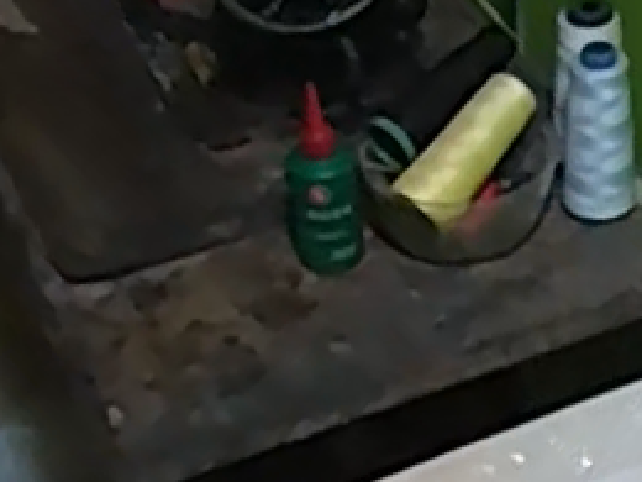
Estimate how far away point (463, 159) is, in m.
0.912
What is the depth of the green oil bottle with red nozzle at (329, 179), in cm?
90.4
